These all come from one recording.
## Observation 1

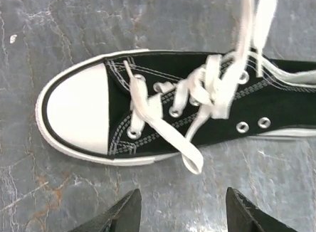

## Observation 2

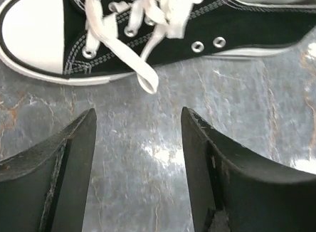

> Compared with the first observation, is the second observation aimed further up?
no
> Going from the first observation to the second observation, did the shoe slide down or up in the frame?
up
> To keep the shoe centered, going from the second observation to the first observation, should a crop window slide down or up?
down
